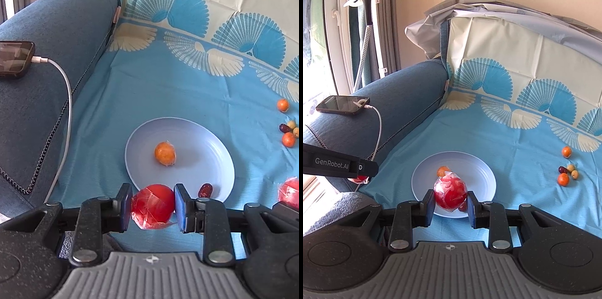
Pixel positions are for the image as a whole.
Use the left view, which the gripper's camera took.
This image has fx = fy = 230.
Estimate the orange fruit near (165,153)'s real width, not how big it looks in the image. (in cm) around 3.5 cm
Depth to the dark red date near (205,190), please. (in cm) around 36.5 cm
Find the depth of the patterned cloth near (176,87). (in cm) around 55.7 cm
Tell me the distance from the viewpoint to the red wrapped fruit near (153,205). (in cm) around 13.4 cm
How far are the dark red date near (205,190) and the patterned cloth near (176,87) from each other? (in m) around 0.282 m
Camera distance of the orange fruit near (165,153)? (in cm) around 38.3 cm
